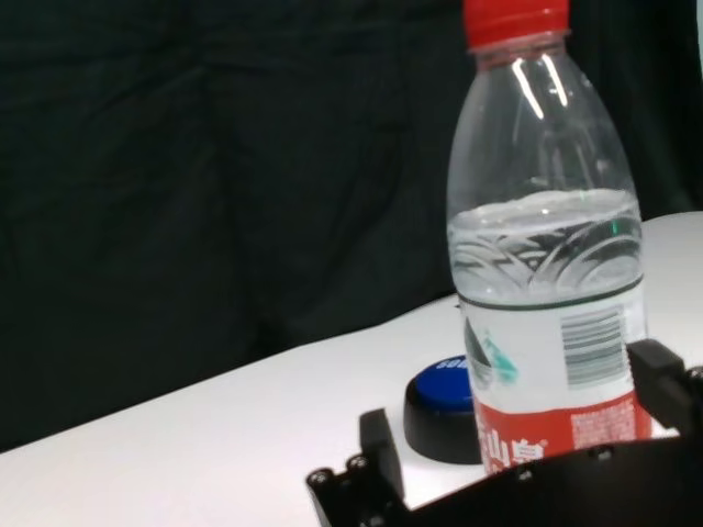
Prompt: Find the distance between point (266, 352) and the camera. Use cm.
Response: 60.9 centimetres

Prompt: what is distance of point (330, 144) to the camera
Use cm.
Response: 57.1 centimetres

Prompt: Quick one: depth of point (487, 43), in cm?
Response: 21.0 centimetres

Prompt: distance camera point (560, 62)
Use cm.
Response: 21.3 centimetres

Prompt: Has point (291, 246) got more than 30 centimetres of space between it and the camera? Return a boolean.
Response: true

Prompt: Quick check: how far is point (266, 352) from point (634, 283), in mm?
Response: 437 millimetres

